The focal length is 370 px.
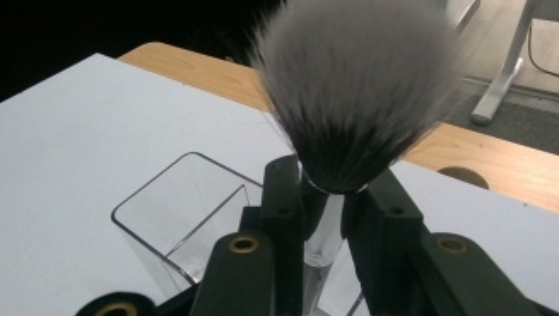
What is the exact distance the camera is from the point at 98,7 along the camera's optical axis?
114.9 cm

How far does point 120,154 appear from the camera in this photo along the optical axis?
39.2 cm

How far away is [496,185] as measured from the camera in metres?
0.333

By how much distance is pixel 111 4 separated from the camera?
1.181 m

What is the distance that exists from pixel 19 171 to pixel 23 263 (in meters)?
0.130

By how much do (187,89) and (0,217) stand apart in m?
0.239

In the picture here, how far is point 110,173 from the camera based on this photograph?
1.216ft

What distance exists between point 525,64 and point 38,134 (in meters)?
1.861

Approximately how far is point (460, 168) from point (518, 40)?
141.6 cm

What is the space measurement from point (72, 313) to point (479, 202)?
1.054ft

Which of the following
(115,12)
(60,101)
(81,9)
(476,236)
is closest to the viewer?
(476,236)

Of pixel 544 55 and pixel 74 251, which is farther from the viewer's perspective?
pixel 544 55

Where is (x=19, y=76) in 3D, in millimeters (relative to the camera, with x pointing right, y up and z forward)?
(-691, 218, 1004)

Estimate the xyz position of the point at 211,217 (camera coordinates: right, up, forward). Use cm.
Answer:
(-3.5, -3.1, 19.0)

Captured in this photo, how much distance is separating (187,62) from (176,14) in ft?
3.170

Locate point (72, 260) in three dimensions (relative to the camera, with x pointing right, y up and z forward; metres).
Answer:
(-0.166, -0.083, 0.297)

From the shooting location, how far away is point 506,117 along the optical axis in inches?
54.93

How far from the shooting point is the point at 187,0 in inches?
56.73

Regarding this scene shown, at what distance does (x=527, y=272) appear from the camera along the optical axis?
0.248 metres

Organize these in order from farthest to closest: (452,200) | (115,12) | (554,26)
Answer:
(554,26)
(115,12)
(452,200)

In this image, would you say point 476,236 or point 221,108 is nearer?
point 476,236

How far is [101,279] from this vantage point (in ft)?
0.923

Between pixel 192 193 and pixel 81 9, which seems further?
pixel 81 9
